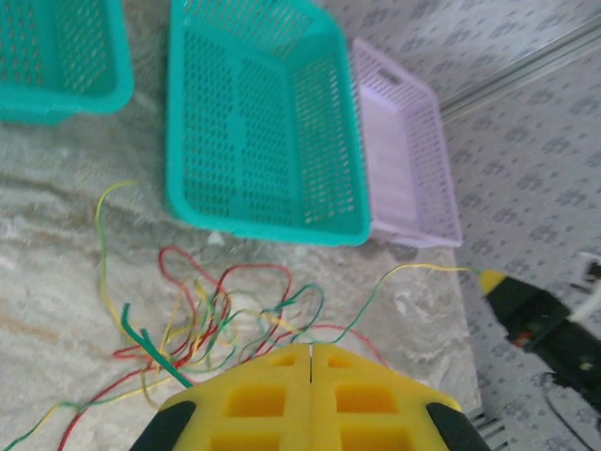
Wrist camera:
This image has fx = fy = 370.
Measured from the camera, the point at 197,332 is 40 cm away.
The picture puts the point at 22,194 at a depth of 33 cm.
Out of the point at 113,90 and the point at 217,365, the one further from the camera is the point at 217,365.
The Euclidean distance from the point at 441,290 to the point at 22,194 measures 70 cm.
